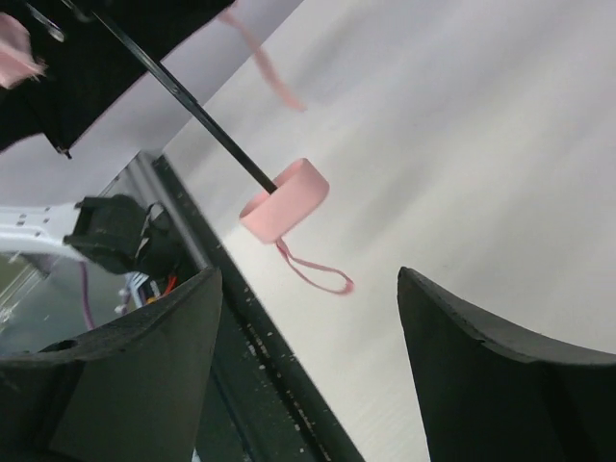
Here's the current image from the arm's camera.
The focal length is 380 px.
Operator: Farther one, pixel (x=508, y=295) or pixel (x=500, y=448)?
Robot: pixel (x=508, y=295)
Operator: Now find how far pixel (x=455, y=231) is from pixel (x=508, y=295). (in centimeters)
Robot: about 8.0 cm
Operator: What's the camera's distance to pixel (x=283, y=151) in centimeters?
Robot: about 55.4 cm
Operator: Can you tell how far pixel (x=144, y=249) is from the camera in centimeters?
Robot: about 49.6 cm
